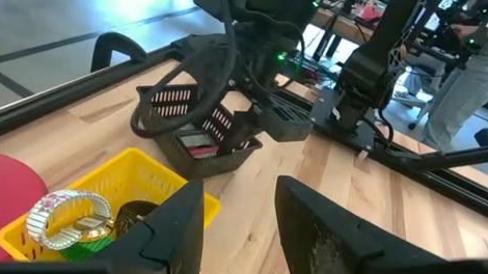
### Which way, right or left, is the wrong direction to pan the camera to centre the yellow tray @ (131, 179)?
right

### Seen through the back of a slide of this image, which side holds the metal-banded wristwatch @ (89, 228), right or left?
right

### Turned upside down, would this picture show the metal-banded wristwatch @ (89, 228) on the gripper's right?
yes

